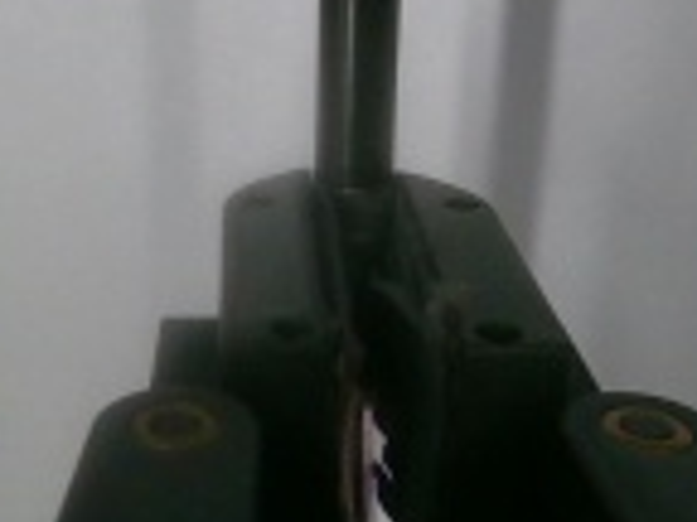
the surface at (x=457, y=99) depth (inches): 6.5
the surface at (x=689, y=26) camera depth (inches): 6.4
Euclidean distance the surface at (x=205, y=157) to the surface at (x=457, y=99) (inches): 1.6
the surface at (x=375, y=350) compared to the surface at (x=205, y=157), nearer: surface at (x=375, y=350)
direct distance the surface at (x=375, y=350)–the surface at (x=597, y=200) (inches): 3.5
